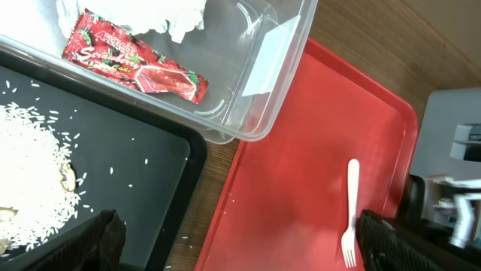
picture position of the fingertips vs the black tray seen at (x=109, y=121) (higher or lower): lower
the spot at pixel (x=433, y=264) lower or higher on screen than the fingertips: lower
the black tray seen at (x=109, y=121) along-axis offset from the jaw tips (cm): 16
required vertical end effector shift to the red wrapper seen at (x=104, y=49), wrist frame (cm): 4 up
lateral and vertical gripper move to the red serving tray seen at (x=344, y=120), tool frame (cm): 16 to the right and 7 down
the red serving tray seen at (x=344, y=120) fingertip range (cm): 32
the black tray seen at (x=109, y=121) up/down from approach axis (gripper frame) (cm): 2 down
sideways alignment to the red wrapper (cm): 13 to the left
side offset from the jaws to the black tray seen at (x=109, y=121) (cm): 13 to the left
